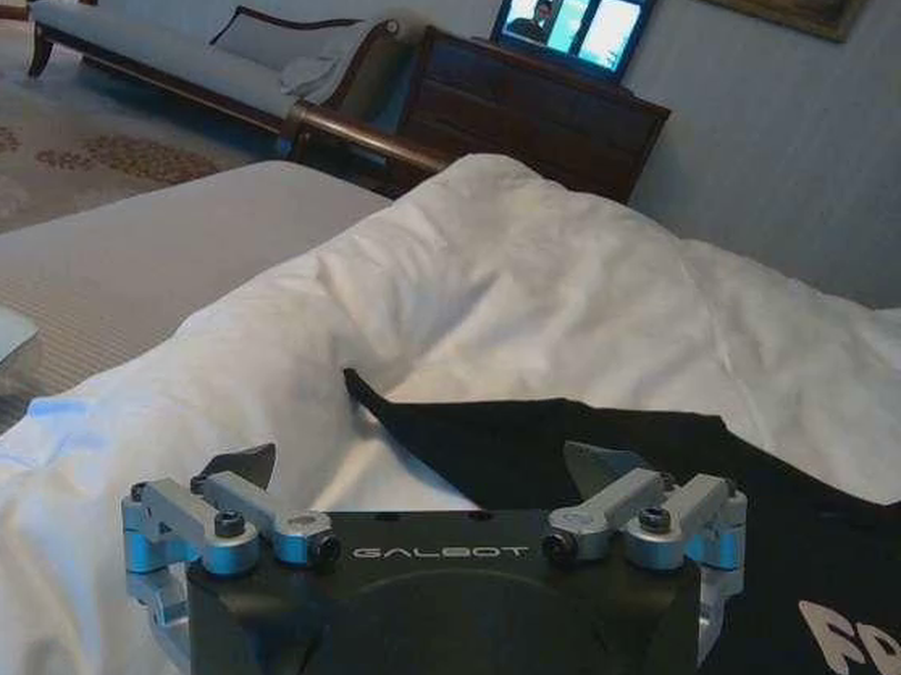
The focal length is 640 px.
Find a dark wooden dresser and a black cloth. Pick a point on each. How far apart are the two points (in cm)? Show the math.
Dark wooden dresser: at (483, 96), depth ≈ 293.9 cm
Black cloth: at (824, 548), depth ≈ 45.5 cm
Gap in the image plane ≈ 116.9 cm
Depth gap = 293.9 - 45.5 = 248.4 cm
Total distance = sqrt(gap in the image plane^2 + depth gap^2) = sqrt(116.9^2 + 248.4^2) = 274.5 cm
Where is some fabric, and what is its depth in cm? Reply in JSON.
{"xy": [504, 285], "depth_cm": 73.0}
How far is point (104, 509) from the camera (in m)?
0.252
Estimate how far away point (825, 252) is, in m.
3.210
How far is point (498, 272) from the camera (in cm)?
75.3
